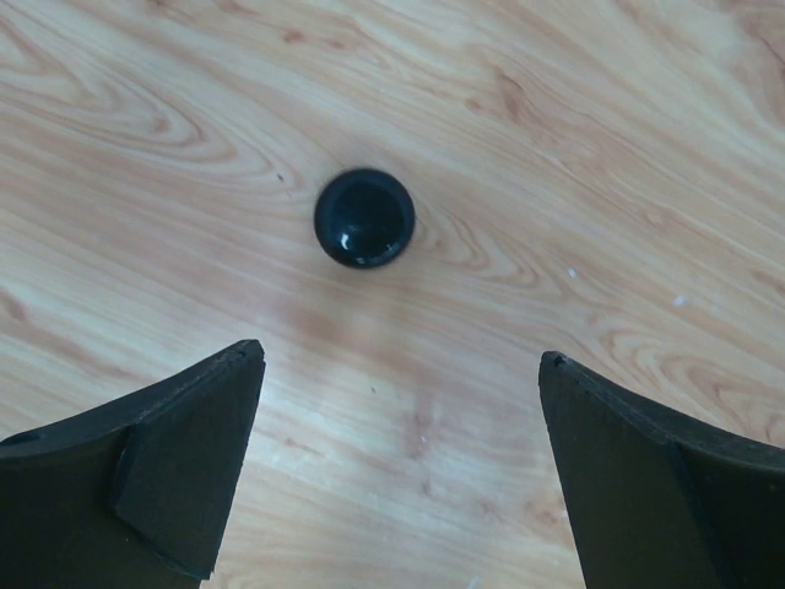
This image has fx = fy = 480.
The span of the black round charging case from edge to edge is 49 millimetres.
